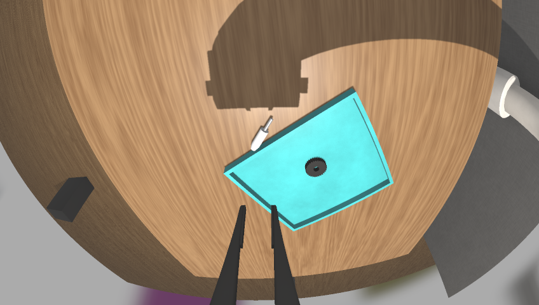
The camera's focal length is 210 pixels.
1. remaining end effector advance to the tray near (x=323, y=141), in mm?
The approach depth from the fingertips to the tray near (x=323, y=141) is about 119 mm.
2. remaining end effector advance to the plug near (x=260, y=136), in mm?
The approach depth from the fingertips to the plug near (x=260, y=136) is about 112 mm.
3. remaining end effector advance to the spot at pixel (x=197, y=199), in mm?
The approach depth from the fingertips to the spot at pixel (x=197, y=199) is about 124 mm.
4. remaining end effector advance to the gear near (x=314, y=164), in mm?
The approach depth from the fingertips to the gear near (x=314, y=164) is about 112 mm.
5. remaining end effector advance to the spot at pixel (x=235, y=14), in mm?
The approach depth from the fingertips to the spot at pixel (x=235, y=14) is about 121 mm.
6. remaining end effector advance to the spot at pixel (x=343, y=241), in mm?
The approach depth from the fingertips to the spot at pixel (x=343, y=241) is about 125 mm.
